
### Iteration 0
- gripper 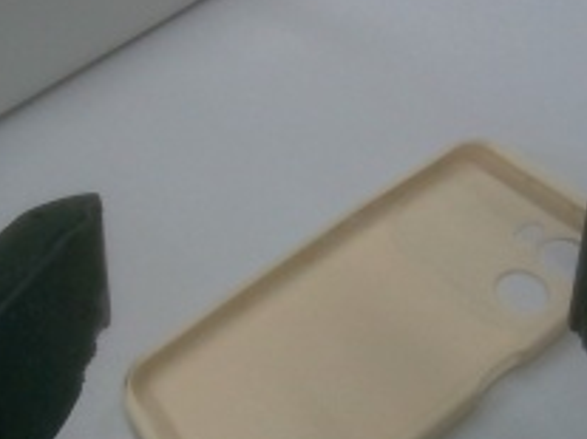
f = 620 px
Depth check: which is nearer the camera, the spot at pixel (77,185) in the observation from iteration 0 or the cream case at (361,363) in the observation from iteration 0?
the cream case at (361,363) in the observation from iteration 0

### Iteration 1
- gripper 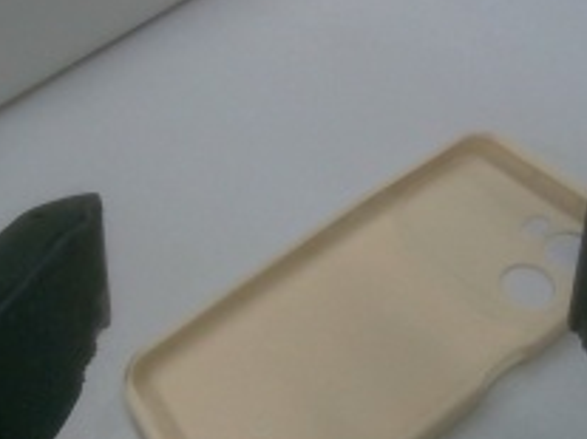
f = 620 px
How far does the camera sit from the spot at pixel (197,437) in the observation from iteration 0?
approximately 8.0 inches
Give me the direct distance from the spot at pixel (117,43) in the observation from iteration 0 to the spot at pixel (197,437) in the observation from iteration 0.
approximately 9.7 inches
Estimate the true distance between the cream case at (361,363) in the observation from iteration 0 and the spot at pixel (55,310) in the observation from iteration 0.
approximately 5.6 inches
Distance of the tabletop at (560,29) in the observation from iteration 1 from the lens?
approximately 11.5 inches
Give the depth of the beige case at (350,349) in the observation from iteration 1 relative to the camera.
approximately 8.2 inches
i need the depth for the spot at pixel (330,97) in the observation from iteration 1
approximately 11.6 inches
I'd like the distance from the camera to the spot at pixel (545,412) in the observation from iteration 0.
approximately 7.3 inches
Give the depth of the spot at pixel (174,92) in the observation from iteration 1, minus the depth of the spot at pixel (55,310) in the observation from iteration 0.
9.5 inches
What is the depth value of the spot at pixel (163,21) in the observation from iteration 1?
approximately 14.4 inches
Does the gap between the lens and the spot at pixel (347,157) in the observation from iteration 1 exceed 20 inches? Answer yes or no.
no
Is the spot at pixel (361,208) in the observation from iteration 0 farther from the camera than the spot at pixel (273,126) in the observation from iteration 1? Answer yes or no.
no
